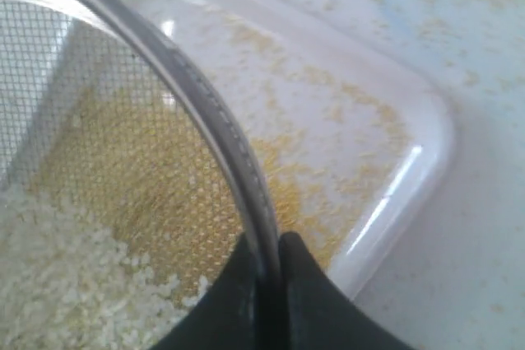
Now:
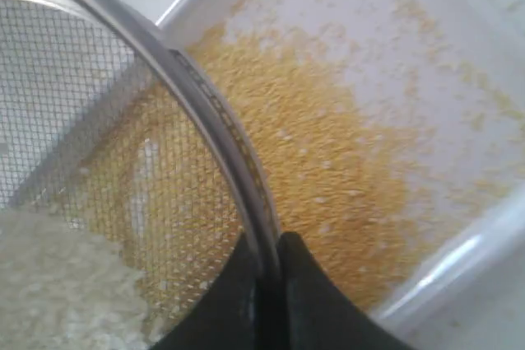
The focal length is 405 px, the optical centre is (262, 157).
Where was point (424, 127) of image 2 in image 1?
[298, 131]
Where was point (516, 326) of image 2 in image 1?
[437, 295]
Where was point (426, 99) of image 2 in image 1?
[293, 105]
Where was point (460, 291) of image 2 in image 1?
[376, 275]
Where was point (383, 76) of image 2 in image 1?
[248, 94]
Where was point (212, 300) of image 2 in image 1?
on the gripper
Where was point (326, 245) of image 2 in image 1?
hidden
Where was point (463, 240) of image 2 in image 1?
[364, 226]
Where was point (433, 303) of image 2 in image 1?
[354, 293]
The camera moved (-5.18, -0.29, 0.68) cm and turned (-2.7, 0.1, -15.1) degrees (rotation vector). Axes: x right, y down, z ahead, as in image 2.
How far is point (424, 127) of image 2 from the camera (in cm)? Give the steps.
In image 1: (298, 131)
Lens distortion: small
With the camera's turn undone = (298, 131) rotated by (2.7, -0.1, 15.1) degrees = (305, 122)
Parallax in x = 305 − 424 = -119 px
Pixels from centre = 305 − 262 = 43 px
Depth = (focal length × move right − pixels from centre × move ahead) ÷ parallax = (405 × (-5.18) − 43 × 0.68) ÷ (-119) = (-2097.9 − 29.24) ÷ (-119) = -2127.14 ÷ (-119) = 17.9 cm
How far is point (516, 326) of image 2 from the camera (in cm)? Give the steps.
In image 1: (437, 295)
Lens distortion: small
With the camera's turn undone = (437, 295) rotated by (2.7, -0.1, 15.1) degrees = (394, 314)
Parallax in x = 394 − 516 = -122 px
Pixels from centre = 394 − 262 = 132 px
Depth = (focal length × move right − pixels from centre × move ahead) ÷ parallax = (405 × (-5.18) − 132 × 0.68) ÷ (-122) = (-2097.9 − 89.76) ÷ (-122) = -2187.66 ÷ (-122) = 17.9 cm
